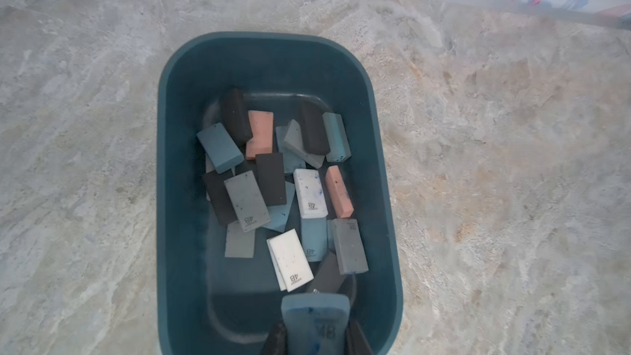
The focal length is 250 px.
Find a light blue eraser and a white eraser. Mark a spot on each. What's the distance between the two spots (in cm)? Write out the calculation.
Light blue eraser: at (315, 239), depth ≈ 23.0 cm
White eraser: at (308, 184), depth ≈ 23.1 cm
Gap across the image ≈ 4.8 cm
Depth gap = 23.1 − 23.0 = 0.1 cm
Distance = √(gap across the image² + depth gap²) = √(4.8² + 0.1²) = 4.8 cm
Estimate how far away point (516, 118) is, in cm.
31.9
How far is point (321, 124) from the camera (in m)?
0.242
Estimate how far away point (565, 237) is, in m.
0.300
